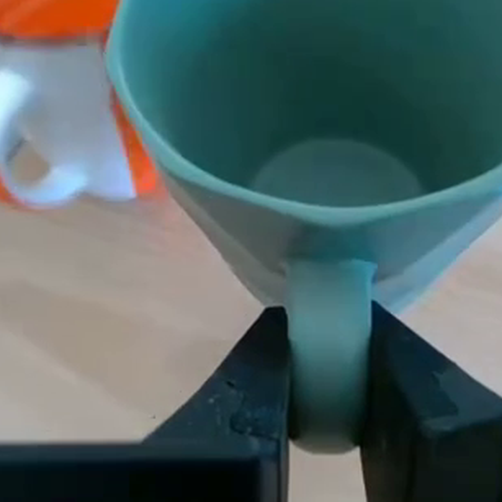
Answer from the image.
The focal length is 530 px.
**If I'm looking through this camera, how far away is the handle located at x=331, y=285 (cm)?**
About 9.1 centimeters.

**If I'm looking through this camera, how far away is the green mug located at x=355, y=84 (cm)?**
About 15.5 centimeters.

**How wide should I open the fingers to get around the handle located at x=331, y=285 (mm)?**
About 12 millimeters.

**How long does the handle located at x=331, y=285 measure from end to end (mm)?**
About 32 millimeters.

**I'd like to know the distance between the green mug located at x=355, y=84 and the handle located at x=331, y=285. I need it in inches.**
About 3.4 inches.

